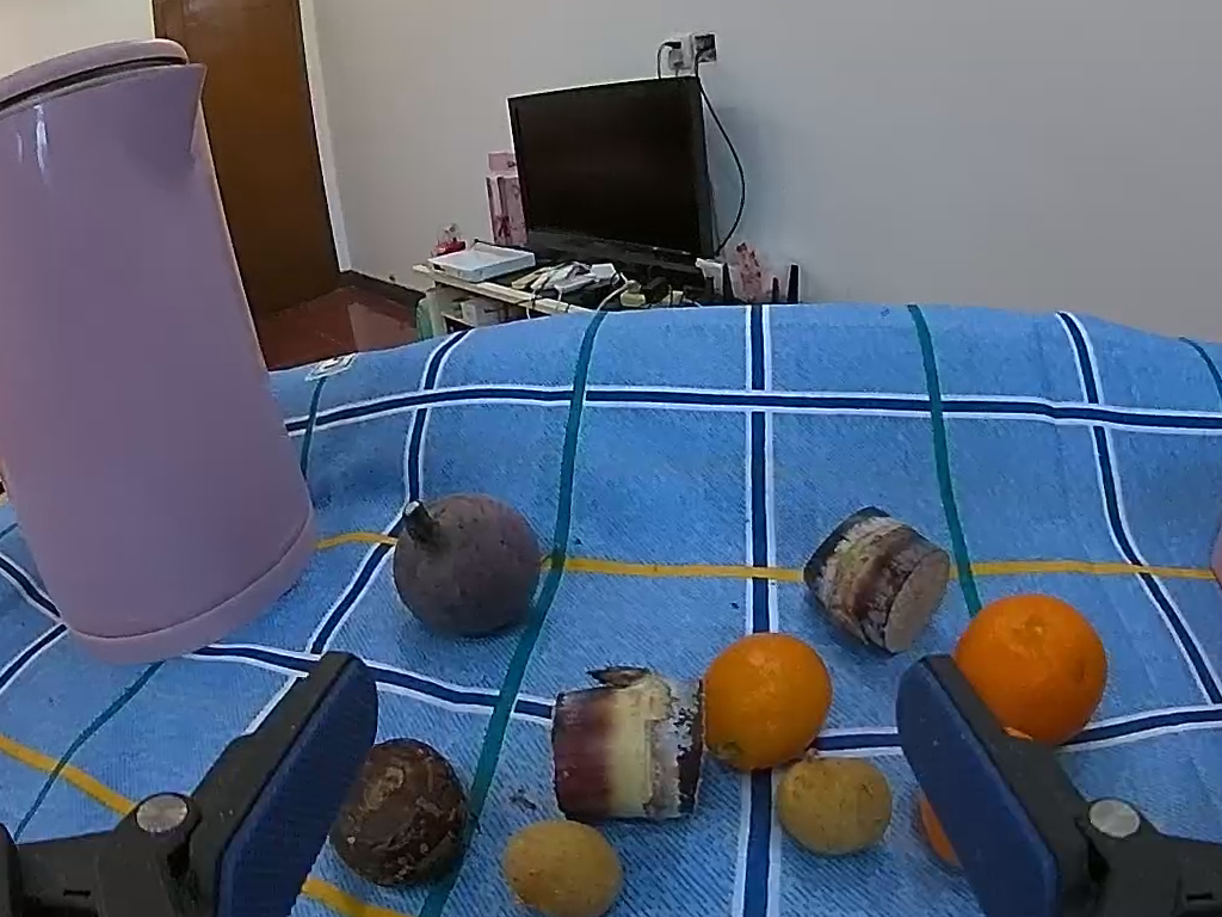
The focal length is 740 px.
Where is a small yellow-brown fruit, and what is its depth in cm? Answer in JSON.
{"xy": [562, 869], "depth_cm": 14.6}
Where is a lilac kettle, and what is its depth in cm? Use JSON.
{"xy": [124, 406], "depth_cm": 21.4}
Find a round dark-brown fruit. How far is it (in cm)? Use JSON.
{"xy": [402, 816], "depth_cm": 15.7}
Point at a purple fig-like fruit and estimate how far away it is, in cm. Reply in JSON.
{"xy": [462, 552], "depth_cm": 23.1}
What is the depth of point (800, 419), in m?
0.302
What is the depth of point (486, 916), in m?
0.151
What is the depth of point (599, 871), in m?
0.148
